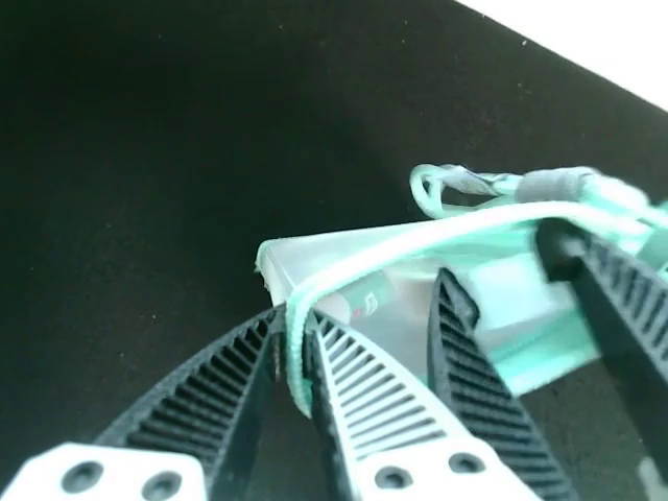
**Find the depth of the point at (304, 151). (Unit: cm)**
28.3 cm

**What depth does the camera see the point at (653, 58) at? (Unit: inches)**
12.1 in

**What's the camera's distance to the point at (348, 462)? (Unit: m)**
0.085 m

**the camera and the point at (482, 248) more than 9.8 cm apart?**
yes

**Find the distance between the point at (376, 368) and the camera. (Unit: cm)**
11.1 cm

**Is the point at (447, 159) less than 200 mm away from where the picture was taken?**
no

